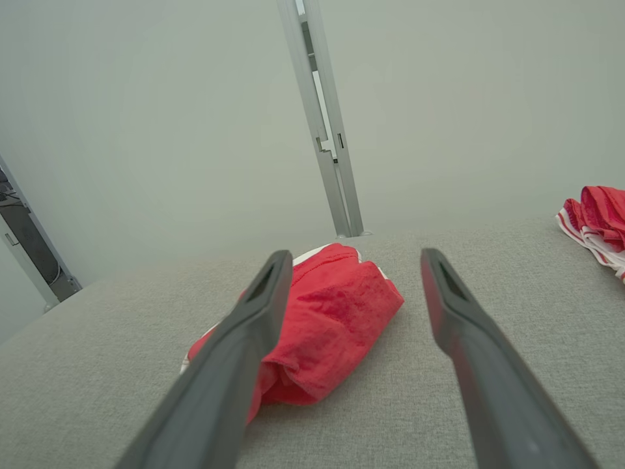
Question: I need to know which is nearer the camera, point [618, 94] or point [29, 198].
Answer: point [618, 94]

Question: nearer the camera? point [344, 75] or point [47, 238]
Answer: point [344, 75]

Question: Check whether the distance from the camera to point [49, 241] is below 200 cm.
Answer: yes

Question: Looking at this photo, is point [30, 120] farther from the camera than point [493, 71]?
Answer: yes

Question: Distance between point [29, 198] and point [344, 75] please
Answer: approximately 111.4 cm

Question: Work out how far point [49, 241] is from point [47, 238].
Answer: approximately 1.3 cm

